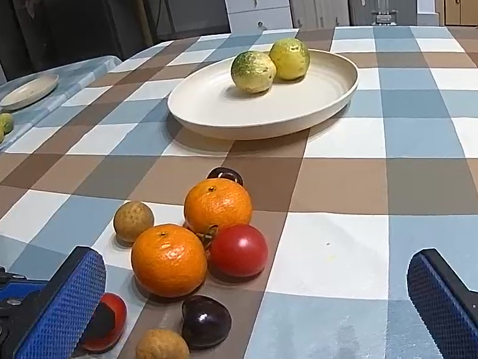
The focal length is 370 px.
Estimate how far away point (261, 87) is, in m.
0.383
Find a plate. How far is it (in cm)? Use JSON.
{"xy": [204, 102], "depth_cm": 40.4}
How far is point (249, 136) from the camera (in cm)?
30.2
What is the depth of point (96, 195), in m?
0.292
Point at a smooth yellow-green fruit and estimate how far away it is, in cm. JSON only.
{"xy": [291, 56], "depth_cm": 39.4}
